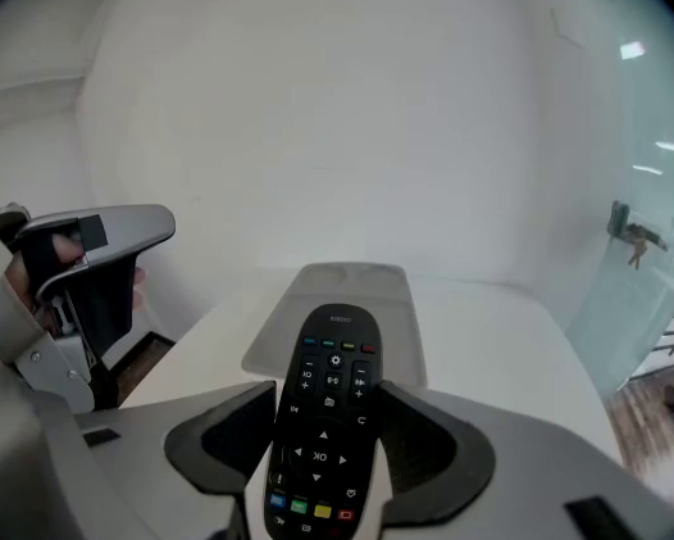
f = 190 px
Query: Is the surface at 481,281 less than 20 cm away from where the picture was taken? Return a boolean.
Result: false
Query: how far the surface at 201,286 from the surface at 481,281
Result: roughly 99.0 cm
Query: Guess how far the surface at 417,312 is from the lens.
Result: 36.6 cm or so.
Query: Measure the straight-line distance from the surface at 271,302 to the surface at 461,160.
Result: I get 51.8 cm.
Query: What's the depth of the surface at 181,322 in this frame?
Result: I'd estimate 96.3 cm.
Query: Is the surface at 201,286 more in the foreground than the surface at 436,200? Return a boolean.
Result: false
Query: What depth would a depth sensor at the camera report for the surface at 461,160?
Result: Estimated at 34.4 cm.
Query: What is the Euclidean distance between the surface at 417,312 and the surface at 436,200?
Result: approx 24.5 cm
